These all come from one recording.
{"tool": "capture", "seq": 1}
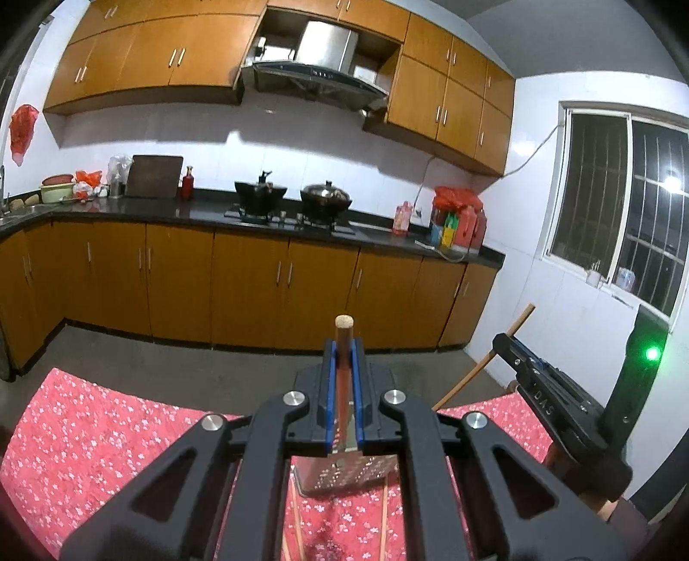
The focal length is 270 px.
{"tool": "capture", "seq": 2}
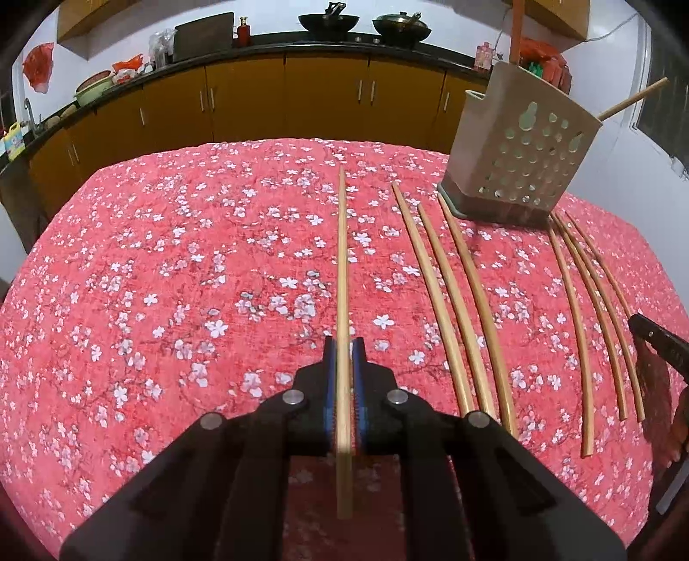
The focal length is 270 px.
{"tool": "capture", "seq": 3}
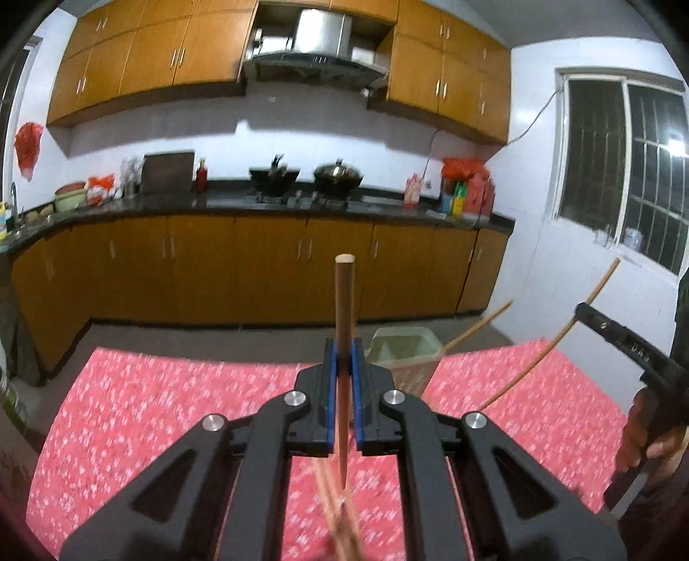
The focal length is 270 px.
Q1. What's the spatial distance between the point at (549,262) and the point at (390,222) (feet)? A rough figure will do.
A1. 4ft

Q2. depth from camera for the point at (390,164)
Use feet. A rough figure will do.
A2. 6ft

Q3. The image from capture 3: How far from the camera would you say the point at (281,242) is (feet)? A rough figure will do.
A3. 4ft

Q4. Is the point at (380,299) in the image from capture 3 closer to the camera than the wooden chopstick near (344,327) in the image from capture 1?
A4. no

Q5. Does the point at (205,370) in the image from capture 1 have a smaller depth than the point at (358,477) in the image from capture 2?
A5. no

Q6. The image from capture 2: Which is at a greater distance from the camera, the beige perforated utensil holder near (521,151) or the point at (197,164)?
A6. the point at (197,164)

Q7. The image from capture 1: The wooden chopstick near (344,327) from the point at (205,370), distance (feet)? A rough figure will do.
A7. 5ft

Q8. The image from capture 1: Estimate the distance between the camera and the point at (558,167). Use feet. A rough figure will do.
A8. 4ft

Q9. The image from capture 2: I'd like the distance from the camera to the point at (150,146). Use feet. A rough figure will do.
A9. 3ft

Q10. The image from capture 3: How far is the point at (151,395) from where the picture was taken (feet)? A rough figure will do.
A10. 1ft

